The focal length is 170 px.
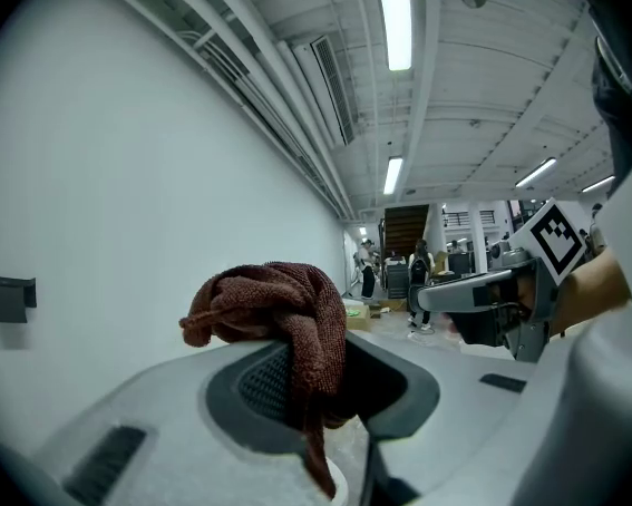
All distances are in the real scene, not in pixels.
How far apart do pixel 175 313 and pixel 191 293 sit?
5.41 inches

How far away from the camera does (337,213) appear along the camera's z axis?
168.96 inches

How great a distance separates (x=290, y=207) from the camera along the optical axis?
1.975 metres

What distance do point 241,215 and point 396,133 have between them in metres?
2.238

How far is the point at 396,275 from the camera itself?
3859mm

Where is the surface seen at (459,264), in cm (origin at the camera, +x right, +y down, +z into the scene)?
(340.9, 30.3, 326.2)

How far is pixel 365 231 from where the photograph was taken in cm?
493.8

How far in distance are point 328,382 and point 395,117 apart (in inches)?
97.46

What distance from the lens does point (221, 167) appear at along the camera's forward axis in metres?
1.002

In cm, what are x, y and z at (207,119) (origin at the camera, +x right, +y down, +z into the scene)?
(-74.0, -89.9, 83.7)

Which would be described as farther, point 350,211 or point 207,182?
point 350,211

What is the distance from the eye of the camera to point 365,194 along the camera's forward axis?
3.832 metres

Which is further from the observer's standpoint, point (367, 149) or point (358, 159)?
point (358, 159)

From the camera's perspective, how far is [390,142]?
6.722ft

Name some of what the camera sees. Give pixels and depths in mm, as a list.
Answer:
- cloth (279, 305): 91 mm

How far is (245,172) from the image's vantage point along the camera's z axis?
1.243 m

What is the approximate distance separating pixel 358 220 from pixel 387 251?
4.796ft

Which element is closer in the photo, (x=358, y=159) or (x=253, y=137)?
(x=253, y=137)
